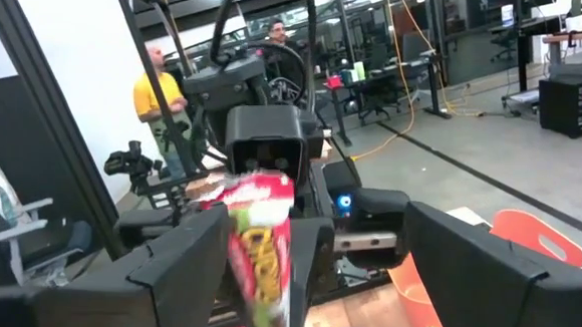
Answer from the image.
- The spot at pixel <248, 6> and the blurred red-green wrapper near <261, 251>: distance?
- 495.6 centimetres
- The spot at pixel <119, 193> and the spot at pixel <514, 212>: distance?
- 373.2 centimetres
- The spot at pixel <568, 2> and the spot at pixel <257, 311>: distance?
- 427.2 centimetres
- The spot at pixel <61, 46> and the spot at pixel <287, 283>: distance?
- 310.7 centimetres
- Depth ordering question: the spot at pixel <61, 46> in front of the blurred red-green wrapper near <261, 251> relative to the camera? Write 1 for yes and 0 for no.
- 0
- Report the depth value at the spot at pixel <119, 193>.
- 354.6 centimetres
